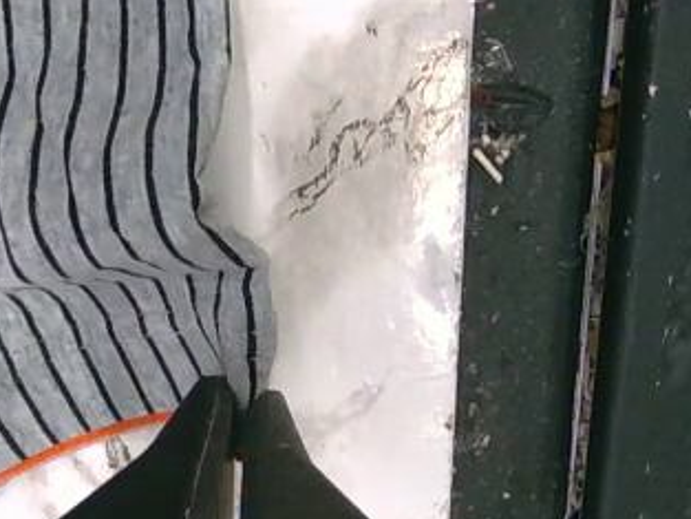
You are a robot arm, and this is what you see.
Estimate how far from the lens the spot at <561, 453> is. No need to be exact. Reply in plain English.
Somewhere near 20 cm.
What depth would a depth sensor at the camera report for the spot at <182, 126>? No need to be exact. Reply in plain English.
Looks like 15 cm.
The spot at <140, 204> is how far from the camera? No need to be exact. Reply in plain English.
Depth: 15 cm.
Check whether the distance from the camera to the spot at <129, 115> is below 30 cm.
Yes
Tell me how far into the scene the spot at <354, 433> sits, measured from the camera. No need to be exact. Reply in plain English.
17 cm from the camera.
Quick one: depth of the spot at <272, 316>? No need to be exact. Reply in plain English.
The depth is 16 cm.
What's the range from the camera to the spot at <301, 456>? No need to be exact. Reply in plain English.
About 10 cm from the camera.
